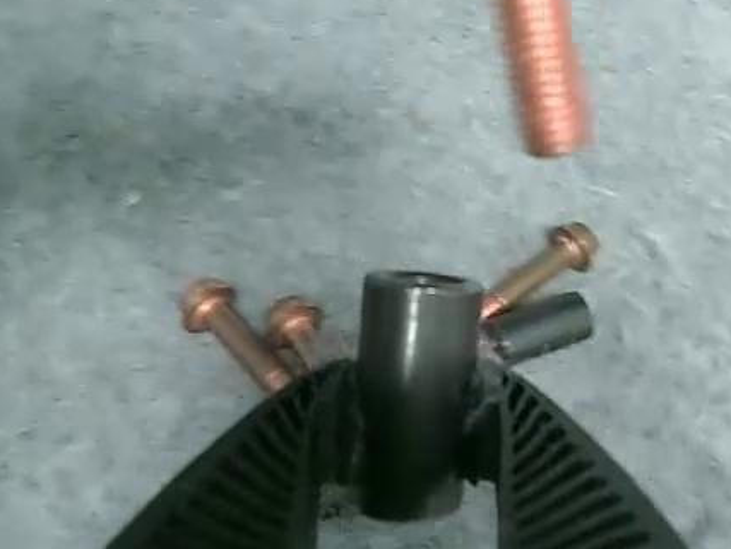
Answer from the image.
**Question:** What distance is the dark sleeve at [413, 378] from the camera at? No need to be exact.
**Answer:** 11 cm.

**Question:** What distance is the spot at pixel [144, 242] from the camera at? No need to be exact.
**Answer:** 30 cm.

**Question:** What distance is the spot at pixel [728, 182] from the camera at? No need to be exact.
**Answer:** 31 cm.

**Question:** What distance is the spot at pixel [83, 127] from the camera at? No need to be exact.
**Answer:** 34 cm.

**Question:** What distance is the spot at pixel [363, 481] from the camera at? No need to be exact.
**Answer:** 12 cm.

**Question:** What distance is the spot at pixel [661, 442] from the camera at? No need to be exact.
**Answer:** 24 cm.

